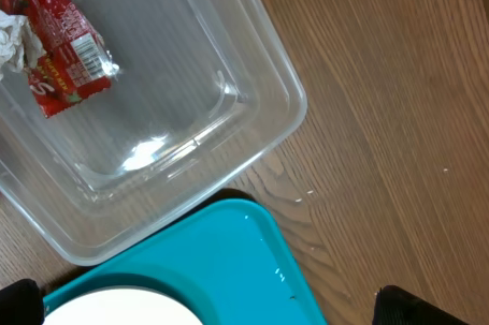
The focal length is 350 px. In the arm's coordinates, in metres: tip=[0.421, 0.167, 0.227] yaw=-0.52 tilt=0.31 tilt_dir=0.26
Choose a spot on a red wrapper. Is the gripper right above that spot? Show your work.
Red wrapper: pixel (73, 72)
Spot straight below the gripper: (153, 152)
Gap right in the image ≈ -0.060 m
Gap up in the image ≈ 0.068 m
Image right, in the arm's axes = (cos(yaw), sin(yaw)) = (cos(-0.52), sin(-0.52)) = (0.868, -0.497)
Image up, in the arm's axes = (-sin(yaw), cos(yaw)) = (0.497, 0.868)
Move = gap right * image right + gap up * image up = -0.060 * (0.868, -0.497) + 0.068 * (0.497, 0.868) = (-0.018, 0.089) m
New position = tip + move = (0.421, 0.167) + (-0.018, 0.089) = (0.403, 0.256) m
Length of the move = sqrt((-0.018)^2 + 0.089^2) = 0.091 m
Lined up (within 0.02 m)? 0.091 >= 0.02, so no
